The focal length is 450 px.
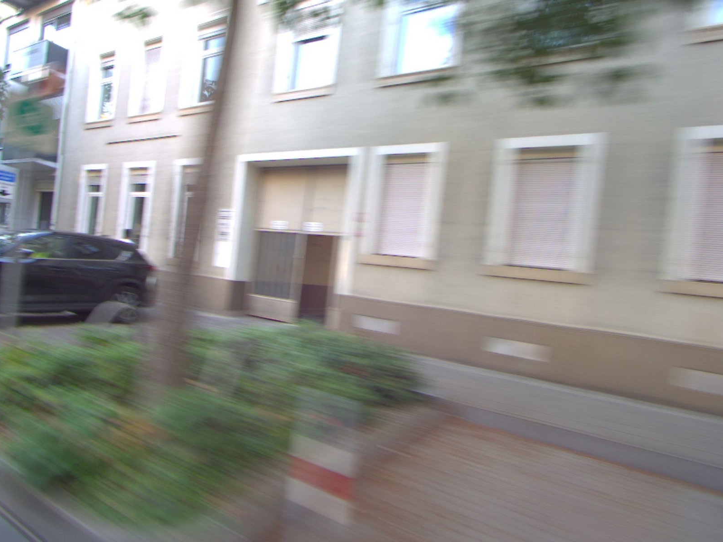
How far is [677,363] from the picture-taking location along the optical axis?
6421mm

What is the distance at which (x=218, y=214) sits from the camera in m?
3.14

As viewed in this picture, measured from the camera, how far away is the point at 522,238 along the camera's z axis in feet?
25.4

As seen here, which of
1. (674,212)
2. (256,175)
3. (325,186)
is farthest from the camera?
(256,175)

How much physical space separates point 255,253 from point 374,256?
150 inches

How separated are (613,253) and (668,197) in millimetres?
1016

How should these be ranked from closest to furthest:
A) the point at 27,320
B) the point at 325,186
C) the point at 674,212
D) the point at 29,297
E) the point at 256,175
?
the point at 674,212 → the point at 29,297 → the point at 27,320 → the point at 325,186 → the point at 256,175

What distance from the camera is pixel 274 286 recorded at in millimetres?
10959

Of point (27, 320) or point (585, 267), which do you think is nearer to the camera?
point (585, 267)

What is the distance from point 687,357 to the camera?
20.9 feet

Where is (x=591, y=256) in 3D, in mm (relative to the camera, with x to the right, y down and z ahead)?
(3520, -213, 7045)

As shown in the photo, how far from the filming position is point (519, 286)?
7.53 metres

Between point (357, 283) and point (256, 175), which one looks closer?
point (357, 283)

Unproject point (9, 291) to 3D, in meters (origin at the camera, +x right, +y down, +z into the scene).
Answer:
(-5.57, 0.30, 6.77)

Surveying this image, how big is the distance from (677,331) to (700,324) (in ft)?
0.93

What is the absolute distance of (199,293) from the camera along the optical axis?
307cm

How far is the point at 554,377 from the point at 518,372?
53cm

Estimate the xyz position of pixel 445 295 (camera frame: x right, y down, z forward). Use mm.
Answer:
(1505, 429, 8133)

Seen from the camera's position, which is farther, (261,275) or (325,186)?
(261,275)

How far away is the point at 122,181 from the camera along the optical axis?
13.3m

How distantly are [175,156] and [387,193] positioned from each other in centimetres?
661

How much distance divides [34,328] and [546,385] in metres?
8.52

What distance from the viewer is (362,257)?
8.95 m
